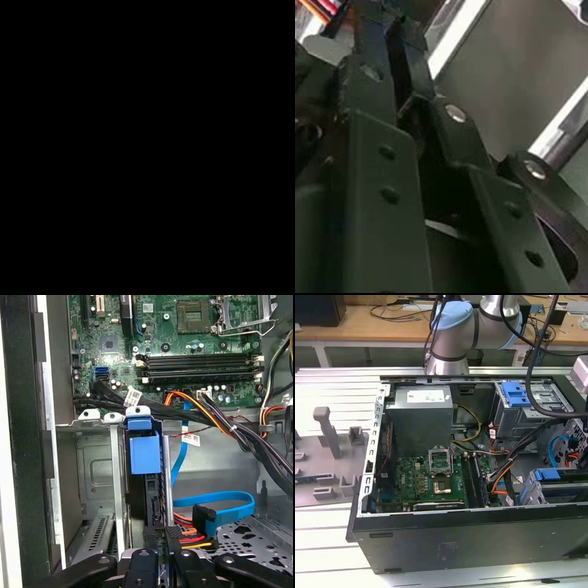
[request] Compute the depth of the surface at (452, 230) in camera coordinates.
[reply] 10.2 centimetres
[request] Compute the depth of the surface at (492, 210) in camera coordinates.
[reply] 9.9 centimetres
[request] Compute the depth of the surface at (317, 233) in camera coordinates.
[reply] 8.1 centimetres
[request] Compute the depth of the surface at (568, 105) in camera coordinates.
[reply] 18.1 centimetres
